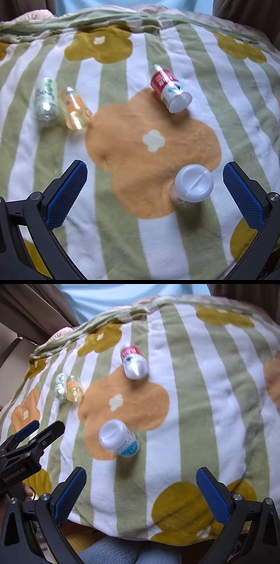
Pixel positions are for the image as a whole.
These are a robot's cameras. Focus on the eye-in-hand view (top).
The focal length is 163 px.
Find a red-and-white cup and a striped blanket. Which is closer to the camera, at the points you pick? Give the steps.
Red-and-white cup: pixel (171, 92), depth: about 36.6 cm
Striped blanket: pixel (247, 113), depth: about 43.4 cm
Comparison: 36.6 < 43.4
Closer to the camera: red-and-white cup
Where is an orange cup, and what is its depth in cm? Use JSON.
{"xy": [75, 109], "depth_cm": 32.6}
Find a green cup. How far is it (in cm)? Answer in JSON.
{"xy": [46, 102], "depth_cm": 31.5}
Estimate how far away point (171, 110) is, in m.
0.39
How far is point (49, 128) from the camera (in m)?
0.34
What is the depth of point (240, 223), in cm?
26.0
